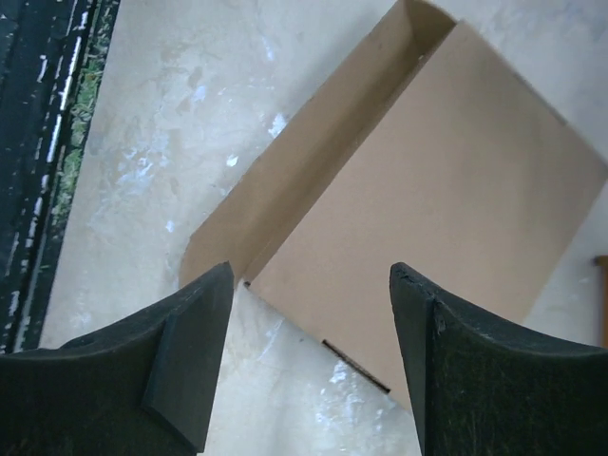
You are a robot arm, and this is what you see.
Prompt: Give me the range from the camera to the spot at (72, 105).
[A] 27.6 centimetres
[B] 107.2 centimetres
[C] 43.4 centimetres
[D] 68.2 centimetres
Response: A

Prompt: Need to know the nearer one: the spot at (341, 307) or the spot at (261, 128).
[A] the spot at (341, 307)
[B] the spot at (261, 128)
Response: A

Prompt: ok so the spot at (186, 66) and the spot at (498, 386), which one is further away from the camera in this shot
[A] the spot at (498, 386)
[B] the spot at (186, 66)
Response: B

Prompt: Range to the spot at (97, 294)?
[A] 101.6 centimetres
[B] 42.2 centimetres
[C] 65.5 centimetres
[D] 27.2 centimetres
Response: D

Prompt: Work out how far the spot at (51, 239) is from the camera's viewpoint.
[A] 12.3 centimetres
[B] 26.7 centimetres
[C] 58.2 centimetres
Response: B

